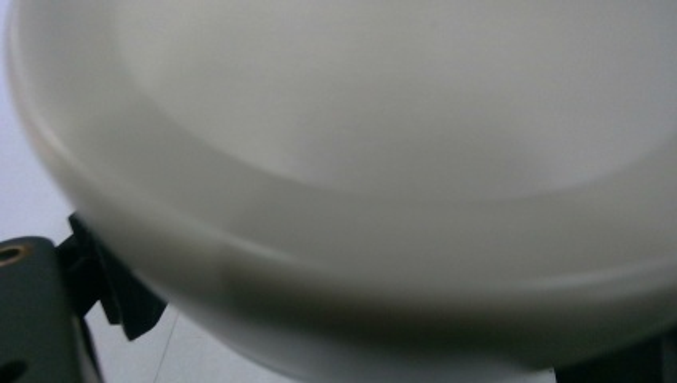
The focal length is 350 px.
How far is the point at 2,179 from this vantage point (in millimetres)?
220

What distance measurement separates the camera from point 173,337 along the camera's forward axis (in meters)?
0.180

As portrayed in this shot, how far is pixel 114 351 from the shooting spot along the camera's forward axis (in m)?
0.175

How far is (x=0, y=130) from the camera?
0.784 feet

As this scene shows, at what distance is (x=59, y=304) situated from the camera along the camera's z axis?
0.055 m

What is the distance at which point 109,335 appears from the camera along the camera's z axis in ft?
0.587

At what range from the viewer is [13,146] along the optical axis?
23.3 centimetres
